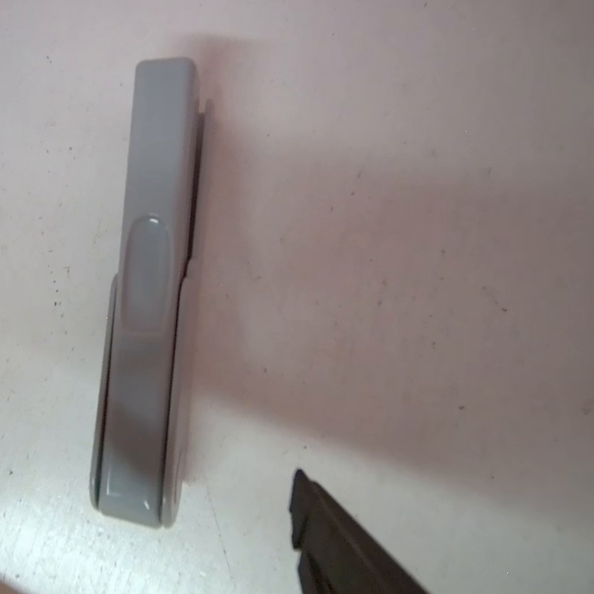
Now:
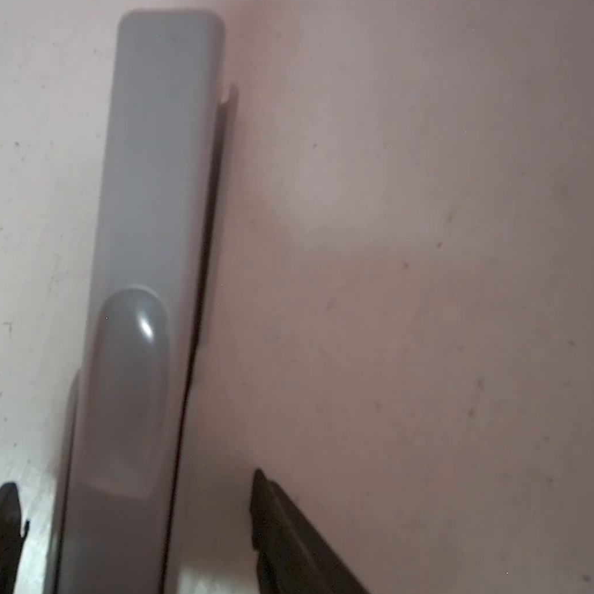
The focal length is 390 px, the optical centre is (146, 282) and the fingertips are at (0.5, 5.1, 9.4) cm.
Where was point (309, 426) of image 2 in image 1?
[272, 320]
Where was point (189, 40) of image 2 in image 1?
[177, 76]
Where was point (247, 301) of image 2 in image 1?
[226, 239]
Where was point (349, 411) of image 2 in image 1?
[298, 308]
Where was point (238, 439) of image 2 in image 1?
[225, 331]
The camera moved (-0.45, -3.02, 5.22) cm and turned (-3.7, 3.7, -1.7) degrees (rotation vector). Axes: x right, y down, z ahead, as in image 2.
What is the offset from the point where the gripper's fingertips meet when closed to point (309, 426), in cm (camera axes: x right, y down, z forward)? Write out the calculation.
In image 1: (272, 320)
Lens distortion: small
With the camera's turn undone = (272, 320) rotated by (3.7, -3.7, 1.7) degrees = (243, 297)
Disparity in y = 297 - 426 = -129 px
Pixels from centre = 297 - 282 = 15 px
Depth = (focal length * move down - pixels from centre * move ahead) / disparity = (390 * (-3.02) - 15 * 5.22) / (-129) = (-1177.8 - 78.3) / (-129) = -1256.1 / (-129) = 9.7 cm
Right of the camera: about 4.1 cm
Down from the camera: about 3.4 cm
From the fingertips = (right, down, depth) - fingertips = (4.1, 3.4, 9.7) - (0.5, 5.1, 9.4) = (3.6, -1.7, 0.3) cm
Between the fingers? maybe
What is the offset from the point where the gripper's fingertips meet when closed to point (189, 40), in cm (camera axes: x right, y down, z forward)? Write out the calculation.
In image 1: (177, 76)
Lens distortion: small
With the camera's turn undone = (177, 76) rotated by (3.7, -3.7, 1.7) degrees = (159, 44)
Disparity in x = 159 - 189 = -30 px
Pixels from centre = 159 - 146 = 13 px
Depth = (focal length * move right - pixels from centre * move ahead) / disparity = (390 * (-0.45) - 13 * 5.22) / (-30) = (-175.5 - 67.86) / (-30) = -243.36 / (-30) = 8.1 cm
Right of the camera: about 0.9 cm
Down from the camera: about -4.7 cm
From the fingertips = (right, down, depth) - fingertips = (0.9, -4.7, 8.1) - (0.5, 5.1, 9.4) = (0.4, -9.8, -1.3) cm
Between the fingers? no
